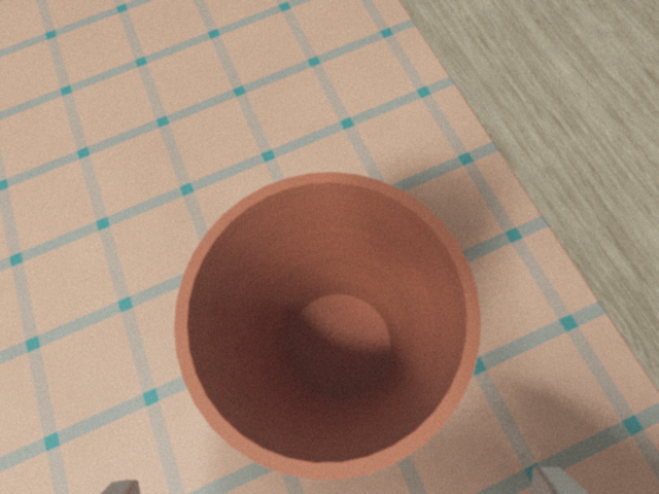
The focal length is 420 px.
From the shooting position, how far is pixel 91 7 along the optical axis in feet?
0.824

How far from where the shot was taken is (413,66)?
0.736 ft

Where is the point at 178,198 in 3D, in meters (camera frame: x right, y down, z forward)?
(-0.074, -0.024, 0.208)

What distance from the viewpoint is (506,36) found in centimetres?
101.0

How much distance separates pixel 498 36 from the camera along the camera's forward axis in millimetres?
1011

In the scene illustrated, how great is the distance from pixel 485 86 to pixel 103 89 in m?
0.922

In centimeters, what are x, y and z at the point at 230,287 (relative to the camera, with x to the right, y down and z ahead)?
(-2.8, 1.1, 11.9)

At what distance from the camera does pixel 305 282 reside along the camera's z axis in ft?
0.532

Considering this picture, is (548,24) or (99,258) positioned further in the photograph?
(548,24)

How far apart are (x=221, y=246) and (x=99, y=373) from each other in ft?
0.387

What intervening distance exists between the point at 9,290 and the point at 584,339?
0.840 ft

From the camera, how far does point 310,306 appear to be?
0.600 ft

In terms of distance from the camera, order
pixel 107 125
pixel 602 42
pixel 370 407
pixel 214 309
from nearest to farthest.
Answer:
pixel 214 309 → pixel 370 407 → pixel 107 125 → pixel 602 42

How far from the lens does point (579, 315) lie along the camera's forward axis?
179mm

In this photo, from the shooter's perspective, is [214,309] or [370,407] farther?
[370,407]

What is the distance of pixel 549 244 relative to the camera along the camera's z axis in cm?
18.9

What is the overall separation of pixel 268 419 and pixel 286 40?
0.665 ft
